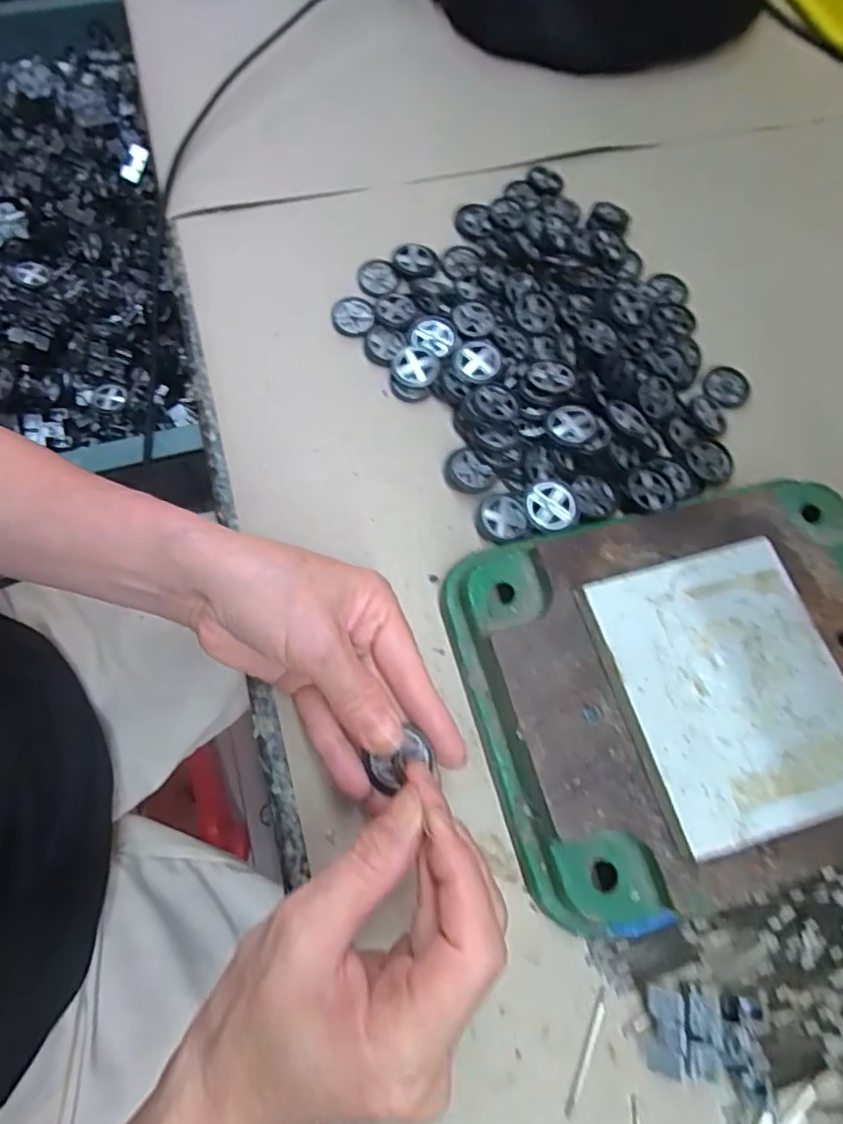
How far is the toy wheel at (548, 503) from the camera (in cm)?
32.2
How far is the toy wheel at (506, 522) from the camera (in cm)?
32.3
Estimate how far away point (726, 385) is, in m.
0.365
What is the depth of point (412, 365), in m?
0.352
